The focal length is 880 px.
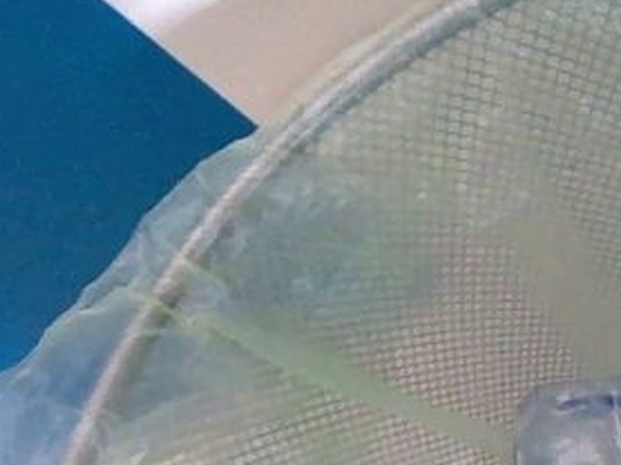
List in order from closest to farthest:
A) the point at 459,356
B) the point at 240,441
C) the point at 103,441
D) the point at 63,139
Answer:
the point at 103,441 < the point at 240,441 < the point at 459,356 < the point at 63,139

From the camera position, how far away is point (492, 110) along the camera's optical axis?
19.9 centimetres

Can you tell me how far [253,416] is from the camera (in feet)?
0.69

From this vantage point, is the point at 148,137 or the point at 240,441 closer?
the point at 240,441

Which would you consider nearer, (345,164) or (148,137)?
(345,164)

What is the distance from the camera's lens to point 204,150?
28.3 cm

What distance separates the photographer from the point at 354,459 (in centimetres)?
23.3

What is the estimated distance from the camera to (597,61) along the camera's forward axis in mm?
188

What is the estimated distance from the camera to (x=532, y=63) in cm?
19.0

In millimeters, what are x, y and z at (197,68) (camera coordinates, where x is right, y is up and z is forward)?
(-30, 45, 258)

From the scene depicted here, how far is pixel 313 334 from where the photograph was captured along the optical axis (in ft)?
0.72

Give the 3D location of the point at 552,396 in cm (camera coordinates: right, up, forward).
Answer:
(7.3, -4.9, 25.4)

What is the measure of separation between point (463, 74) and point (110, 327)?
0.313 feet

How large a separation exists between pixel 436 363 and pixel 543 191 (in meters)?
0.06

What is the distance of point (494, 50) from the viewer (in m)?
0.19

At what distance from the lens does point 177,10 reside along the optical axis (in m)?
0.24

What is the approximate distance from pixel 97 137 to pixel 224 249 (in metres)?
0.09

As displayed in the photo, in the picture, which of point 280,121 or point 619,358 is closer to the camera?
point 280,121

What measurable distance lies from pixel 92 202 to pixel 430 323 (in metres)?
0.12

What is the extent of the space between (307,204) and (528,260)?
6.4 cm

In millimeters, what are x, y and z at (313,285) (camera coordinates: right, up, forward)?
(1, -13, 215)

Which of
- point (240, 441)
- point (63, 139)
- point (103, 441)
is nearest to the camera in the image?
point (103, 441)

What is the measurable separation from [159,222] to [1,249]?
119mm
